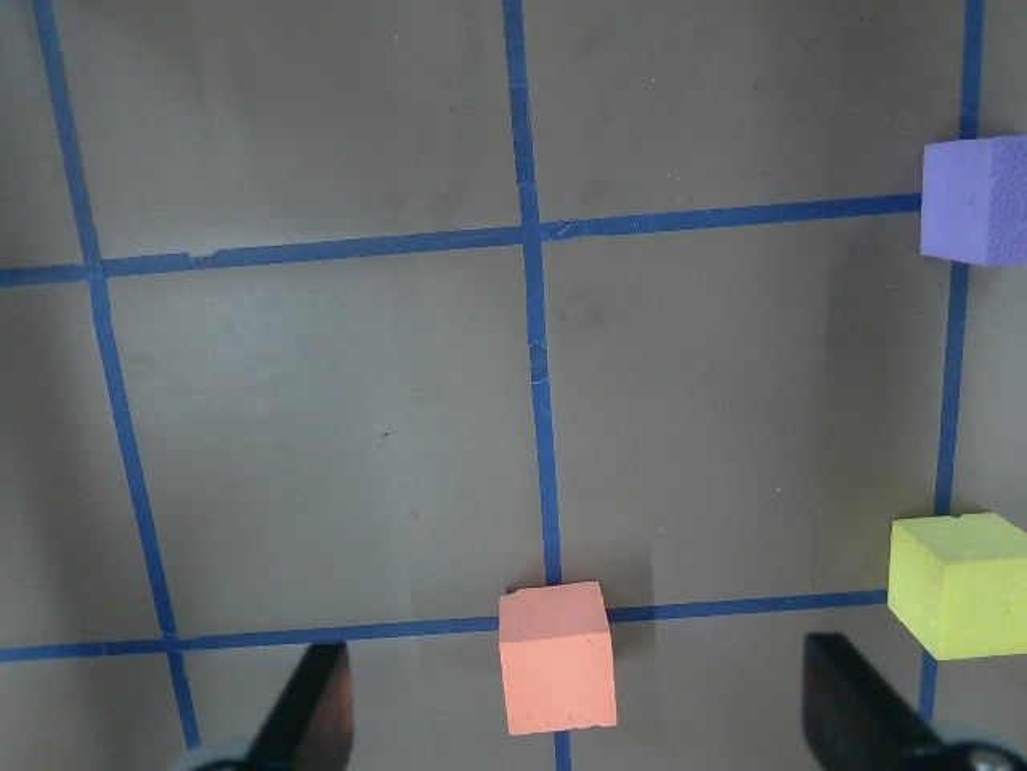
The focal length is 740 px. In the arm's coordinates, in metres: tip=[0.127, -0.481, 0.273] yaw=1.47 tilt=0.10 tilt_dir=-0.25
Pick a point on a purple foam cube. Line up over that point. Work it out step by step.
Purple foam cube: at (974, 177)
Where the gripper would land: (545, 394)
Gap right in the picture ≈ 0.209 m
Gap up in the picture ≈ 0.116 m
Picture right, in the arm's axes = (cos(yaw), sin(yaw)) = (cos(1.47), sin(1.47)) = (0.101, 0.995)
Picture up, in the arm's axes = (-sin(yaw), cos(yaw)) = (-0.995, 0.101)
Move = gap right · picture right + gap up · picture up = 0.209 · (0.101, 0.995) + 0.116 · (-0.995, 0.101) = (-0.094, 0.220) m
Goal = tip + move = (0.127, -0.481) + (-0.094, 0.220) = (0.033, -0.261) m
Distance to move = √((-0.094)² + 0.220²) = 0.239 m
Lined up before the move (within 0.02 m)? 0.239 ≥ 0.02, so no
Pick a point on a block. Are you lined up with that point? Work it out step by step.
Block: at (554, 627)
Where the gripper would land: (545, 394)
Gap right in the picture ≈ 0.003 m
Gap up in the picture ≈ -0.123 m
Picture right, in the arm's axes = (cos(yaw), sin(yaw)) = (cos(1.47), sin(1.47)) = (0.101, 0.995)
Picture up, in the arm's axes = (-sin(yaw), cos(yaw)) = (-0.995, 0.101)
Move = gap right · picture right + gap up · picture up = 0.003 · (0.101, 0.995) + (-0.123) · (-0.995, 0.101) = (0.123, -0.009) m
Goal = tip + move = (0.127, -0.481) + (0.123, -0.009) = (0.250, -0.490) m
Distance to move = √(0.123² + (-0.009)²) = 0.123 m
Lined up (within 0.02 m)? 0.123 ≥ 0.02, so no
